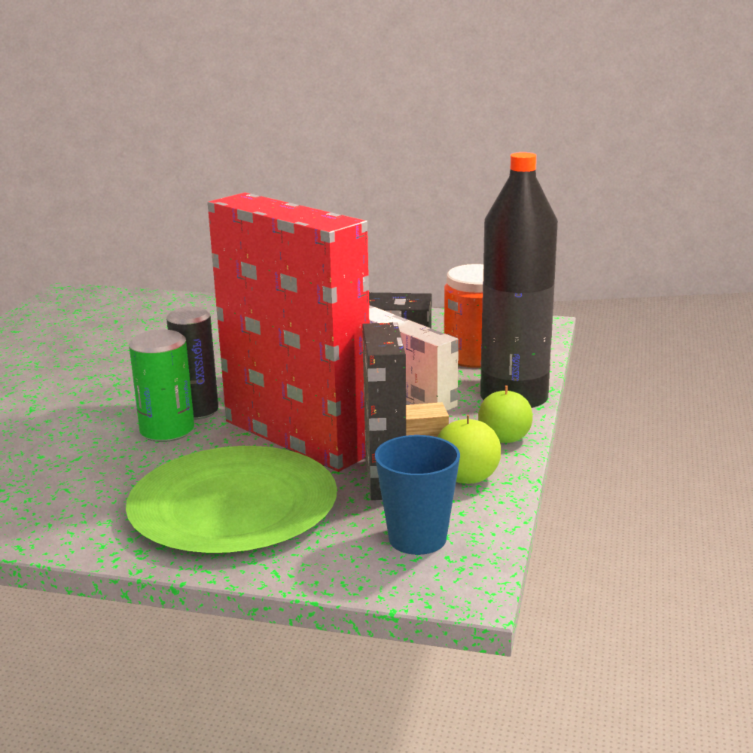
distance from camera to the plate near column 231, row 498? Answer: Around 1.12 metres.
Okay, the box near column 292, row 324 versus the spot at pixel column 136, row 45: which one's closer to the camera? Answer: The box near column 292, row 324.
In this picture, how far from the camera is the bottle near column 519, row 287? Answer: Around 1.26 metres.
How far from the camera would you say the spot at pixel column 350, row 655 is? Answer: Around 2.04 metres.
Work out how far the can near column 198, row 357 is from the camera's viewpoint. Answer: Around 1.28 metres.
